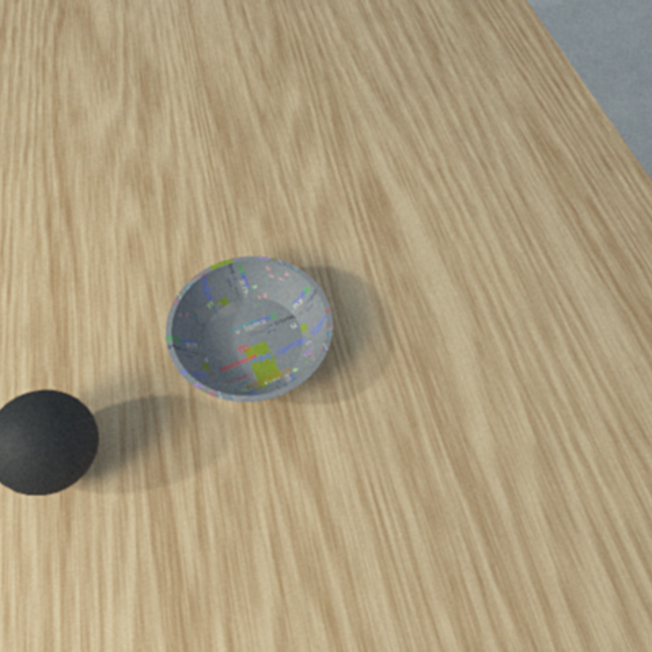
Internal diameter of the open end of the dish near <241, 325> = 4 inches
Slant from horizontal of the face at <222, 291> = 50 deg
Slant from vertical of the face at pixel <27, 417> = 81 deg
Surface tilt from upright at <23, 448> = 65 deg
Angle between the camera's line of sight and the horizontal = 61 deg
